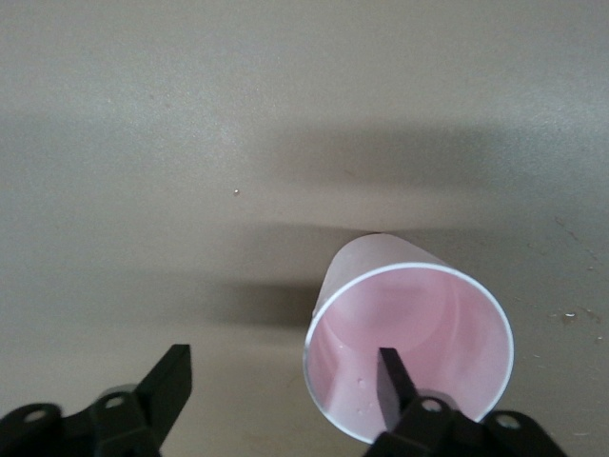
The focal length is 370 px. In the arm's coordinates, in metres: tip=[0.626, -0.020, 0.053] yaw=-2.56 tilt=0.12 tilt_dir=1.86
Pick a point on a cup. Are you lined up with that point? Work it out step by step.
Cup: at (410, 314)
Spot straight below the gripper: (293, 316)
Offset right in the image ≈ 0.070 m
Offset up in the image ≈ 0.002 m
Image right, in the arm's axes = (cos(yaw), sin(yaw)) = (cos(-2.56), sin(-2.56)) = (-0.836, -0.549)
Image up, in the arm's axes = (-sin(yaw), cos(yaw)) = (0.549, -0.836)
Move = offset right × image right + offset up × image up = 0.070 × (-0.836, -0.549) + 0.002 × (0.549, -0.836) = (-0.057, -0.040) m
Target = tip + move = (0.626, -0.020) + (-0.057, -0.040) = (0.569, -0.060) m
Distance to move = √((-0.057)² + (-0.040)²) = 0.070 m
Lined up (within 0.02 m)? 0.070 ≥ 0.02, so no
